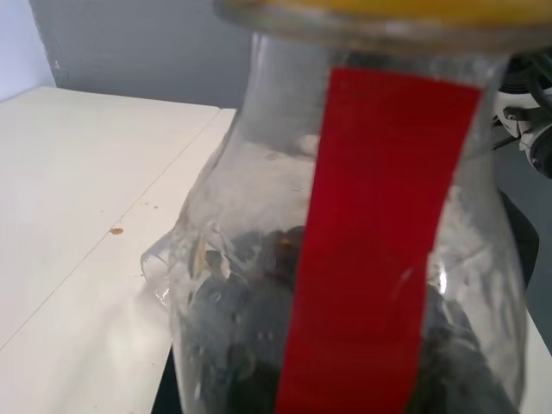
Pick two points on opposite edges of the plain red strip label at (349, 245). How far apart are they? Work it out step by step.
True span ≈ 2.1 cm
Edges: (304, 238), (427, 258)
Apparent span = sqrt((427 - 304)^2 + (258 - 238)^2) = 125 px
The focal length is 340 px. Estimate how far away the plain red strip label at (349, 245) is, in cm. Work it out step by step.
Distance from the camera = focal length * true span / apparent span = 340 * 2.1 / 125 = 5.7 cm
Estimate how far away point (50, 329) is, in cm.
24.7
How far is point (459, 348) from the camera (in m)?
0.060
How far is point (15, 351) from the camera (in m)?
0.233
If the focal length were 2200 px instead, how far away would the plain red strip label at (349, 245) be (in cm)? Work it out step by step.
Distance from the camera = focal length * true span / apparent span = 2200 * 2.1 / 125 = 37.0 cm
